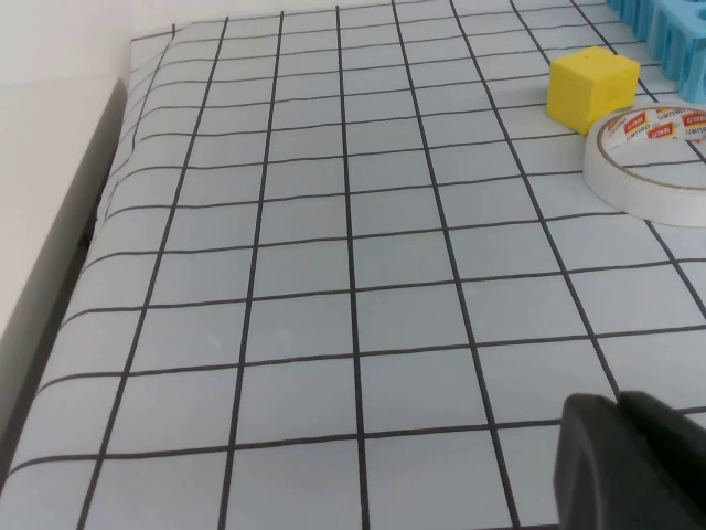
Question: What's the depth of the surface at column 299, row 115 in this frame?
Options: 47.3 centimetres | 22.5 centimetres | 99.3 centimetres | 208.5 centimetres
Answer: 47.3 centimetres

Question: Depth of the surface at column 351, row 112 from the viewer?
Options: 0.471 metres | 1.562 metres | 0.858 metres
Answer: 0.471 metres

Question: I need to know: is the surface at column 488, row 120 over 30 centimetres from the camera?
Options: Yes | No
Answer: Yes

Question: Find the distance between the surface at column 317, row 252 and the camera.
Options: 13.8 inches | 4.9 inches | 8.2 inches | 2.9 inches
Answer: 13.8 inches

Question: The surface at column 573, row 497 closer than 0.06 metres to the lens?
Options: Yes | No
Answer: No

